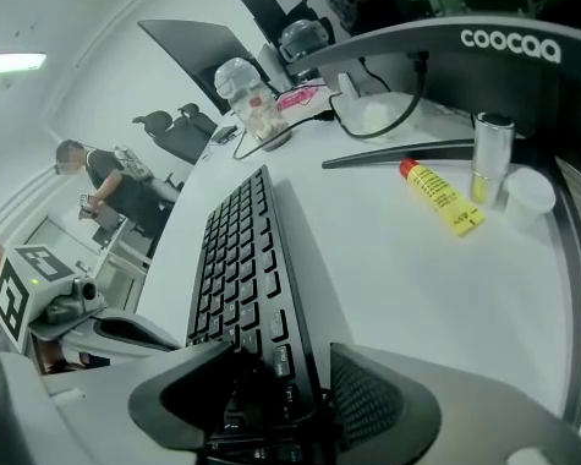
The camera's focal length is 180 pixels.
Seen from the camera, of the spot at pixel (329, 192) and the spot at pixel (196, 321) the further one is the spot at pixel (329, 192).
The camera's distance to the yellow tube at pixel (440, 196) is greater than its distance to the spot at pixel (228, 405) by 30 millimeters.
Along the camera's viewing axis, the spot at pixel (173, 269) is 279 millimeters out.
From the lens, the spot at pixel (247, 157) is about 424 millimeters away.
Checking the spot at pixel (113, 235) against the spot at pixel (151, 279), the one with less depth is the spot at pixel (151, 279).
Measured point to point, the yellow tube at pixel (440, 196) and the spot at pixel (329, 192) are 106 millimeters apart.
